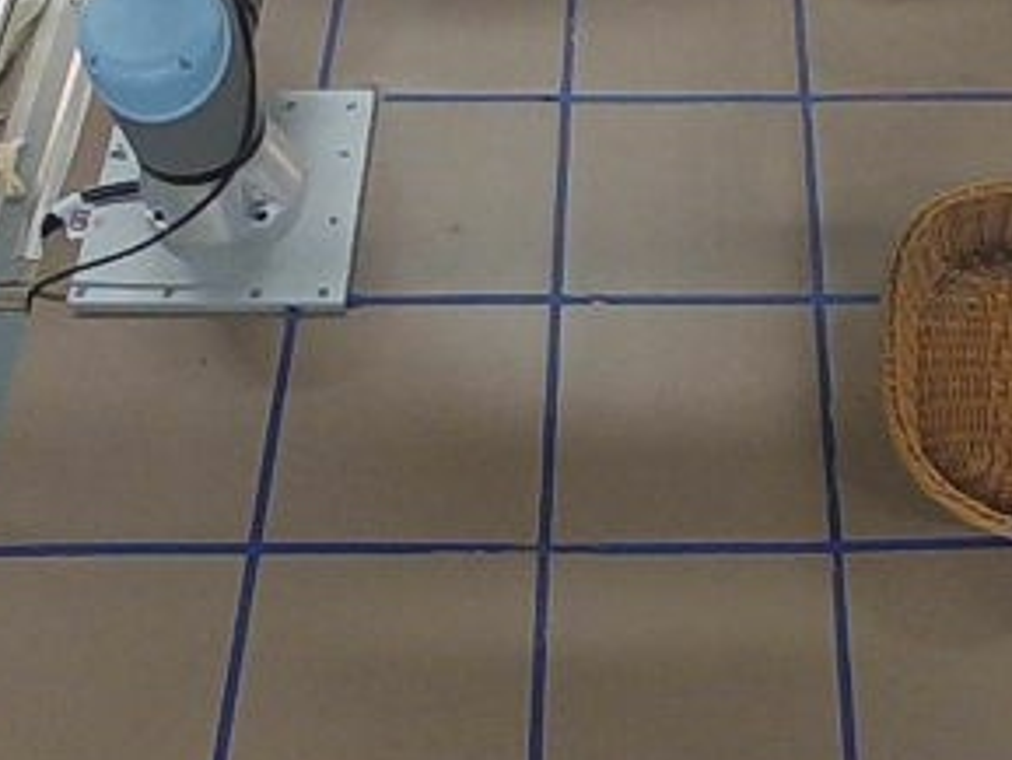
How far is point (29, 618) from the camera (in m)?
1.036
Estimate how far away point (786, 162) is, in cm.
126.1
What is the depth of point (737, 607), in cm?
103.7
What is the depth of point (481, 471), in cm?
109.8
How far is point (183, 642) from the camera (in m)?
1.028
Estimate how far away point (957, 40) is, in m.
1.343
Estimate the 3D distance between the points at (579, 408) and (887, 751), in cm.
38.3
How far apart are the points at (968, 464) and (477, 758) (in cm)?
46.0
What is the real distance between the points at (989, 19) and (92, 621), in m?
1.025
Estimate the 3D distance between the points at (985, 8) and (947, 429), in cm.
51.1
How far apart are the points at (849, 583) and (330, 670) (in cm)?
41.8
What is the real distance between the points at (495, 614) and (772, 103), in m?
0.584
